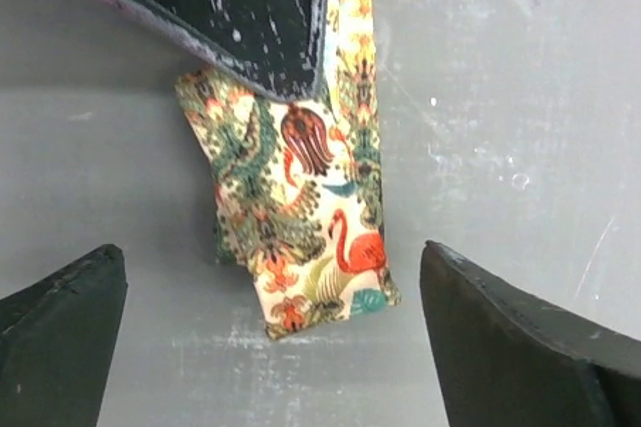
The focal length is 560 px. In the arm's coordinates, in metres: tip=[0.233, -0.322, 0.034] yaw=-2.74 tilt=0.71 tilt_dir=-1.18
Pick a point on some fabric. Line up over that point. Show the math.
Fabric: at (295, 165)
Where the gripper would land: (270, 258)
Offset right in the image: about 0.006 m
Offset up in the image: about 0.025 m
Image right, in the arm's axes = (cos(yaw), sin(yaw)) = (cos(-2.74), sin(-2.74)) = (-0.920, -0.391)
Image up, in the arm's axes = (-sin(yaw), cos(yaw)) = (0.391, -0.920)
Move = offset right * image right + offset up * image up = 0.006 * (-0.920, -0.391) + 0.025 * (0.391, -0.920) = (0.004, -0.025) m
Target = tip + move = (0.233, -0.322) + (0.004, -0.025) = (0.237, -0.347) m
Distance to move = sqrt(0.004^2 + (-0.025)^2) = 0.025 m
Already lined up (within 0.02 m)? 0.025 >= 0.02, so no
